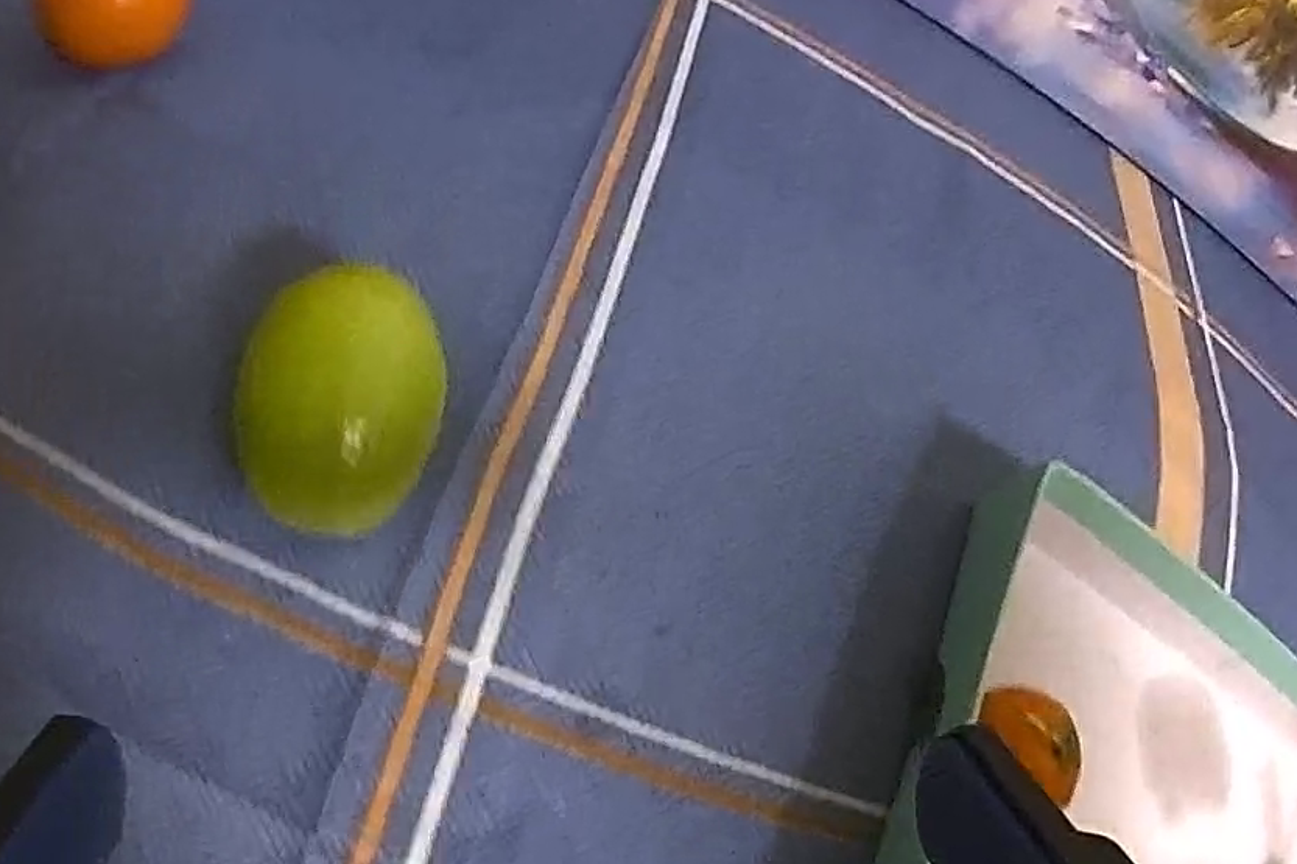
- Starting from the middle of the photo, should the arm slide right or left to avoid the green lime?
[A] right
[B] left
- [A] right
- In a per-half count of items, which half's total, right or left, does the green lime add to?
[A] right
[B] left
- [B] left
